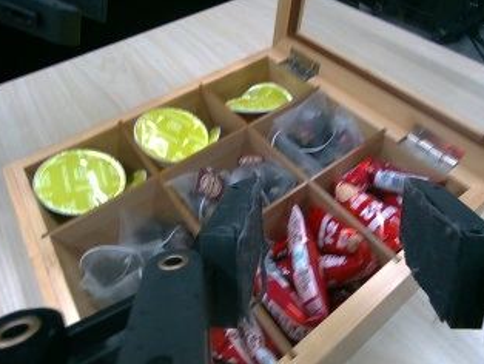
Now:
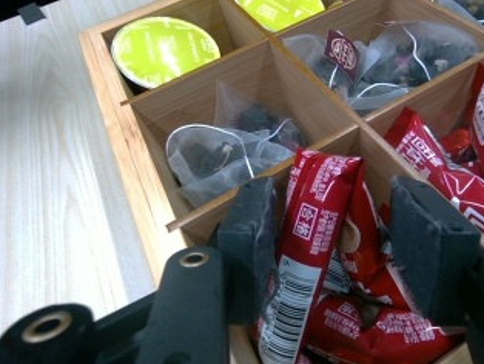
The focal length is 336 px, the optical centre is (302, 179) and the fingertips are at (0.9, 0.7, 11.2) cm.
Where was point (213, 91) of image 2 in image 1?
[117, 215]
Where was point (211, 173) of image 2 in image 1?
[116, 282]
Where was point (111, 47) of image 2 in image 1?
[33, 181]
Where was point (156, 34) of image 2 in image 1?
[71, 167]
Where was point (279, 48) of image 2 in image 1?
[164, 184]
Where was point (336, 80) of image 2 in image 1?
[205, 207]
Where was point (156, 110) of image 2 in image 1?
[71, 235]
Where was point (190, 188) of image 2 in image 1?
[98, 296]
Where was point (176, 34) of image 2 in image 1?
[88, 165]
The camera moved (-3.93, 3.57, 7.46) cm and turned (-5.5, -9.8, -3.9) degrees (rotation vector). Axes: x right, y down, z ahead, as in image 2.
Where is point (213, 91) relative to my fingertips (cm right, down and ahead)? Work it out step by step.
Same point in image 1: (117, 215)
Lens distortion: small
With the camera's turn undone = (117, 215) rotated by (5.5, 9.8, 3.9) degrees = (186, 171)
Disparity in y = 171 − 91 = 80 px
Pixels from centre = 171 − 179 = -8 px
Depth = (focal length × move down − pixels from centre × move ahead) ÷ disparity = (336 × 3.57 − (-8) × 7.46) ÷ 80 = (1199.52 − (-59.68)) ÷ 80 = 1259.2 ÷ 80 = 15.7 cm
Right of the camera = (x − centre x) × depth ÷ focal length = (213 − 302) × 15.7 ÷ 336 = -4.2 cm
Down from the camera = (y − centre y) × depth ÷ focal length = (91 − 179) × 15.7 ÷ 336 = -4.1 cm
Offset = (right, down, depth) − fingertips = (-4.2, -4.1, 15.7) − (0.9, 0.7, 11.2) = (-5.1, -4.8, 4.5) cm
If I closed now, would that point be between the fingertips? no
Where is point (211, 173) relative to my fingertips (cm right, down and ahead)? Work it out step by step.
Same point in image 1: (116, 282)
Lens distortion: small
With the camera's turn undone = (116, 282) rotated by (5.5, 9.8, 3.9) degrees = (184, 232)
Disparity in y = 232 − 173 = 59 px
Pixels from centre = 232 − 179 = 53 px
Depth = (focal length × move down − pixels from centre × move ahead) ÷ disparity = (336 × 3.57 − 53 × 7.46) ÷ 59 = (1199.52 − 395.38) ÷ 59 = 804.14 ÷ 59 = 13.6 cm
Right of the camera = (x − centre x) × depth ÷ focal length = (211 − 302) × 13.6 ÷ 336 = -3.7 cm
Down from the camera = (y − centre y) × depth ÷ focal length = (173 − 179) × 13.6 ÷ 336 = -0.2 cm
Offset = (right, down, depth) − fingertips = (-3.7, -0.2, 13.6) − (0.9, 0.7, 11.2) = (-4.6, -0.9, 2.4) cm
If I closed now, would that point be between the fingertips? no
